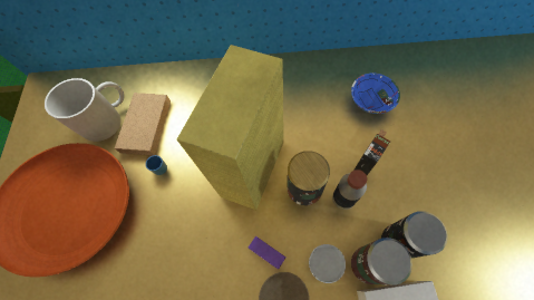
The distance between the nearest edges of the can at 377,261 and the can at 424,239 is 0.8 centimetres.
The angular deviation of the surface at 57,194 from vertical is 90 degrees.
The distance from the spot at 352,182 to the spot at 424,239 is 13.4 centimetres.
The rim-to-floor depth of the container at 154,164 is 2.7 centimetres.
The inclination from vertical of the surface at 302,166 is 90 degrees.
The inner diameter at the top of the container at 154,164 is 3.0 centimetres.
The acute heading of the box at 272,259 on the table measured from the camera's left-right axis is 35 degrees.
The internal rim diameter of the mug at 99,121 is 8.8 centimetres.
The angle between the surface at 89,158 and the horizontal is 24 degrees.
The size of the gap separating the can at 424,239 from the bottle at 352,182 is 7.3 centimetres.
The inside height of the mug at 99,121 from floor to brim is 9.9 centimetres.
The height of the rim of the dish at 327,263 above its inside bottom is 1.9 centimetres.
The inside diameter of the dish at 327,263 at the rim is 6.3 centimetres.
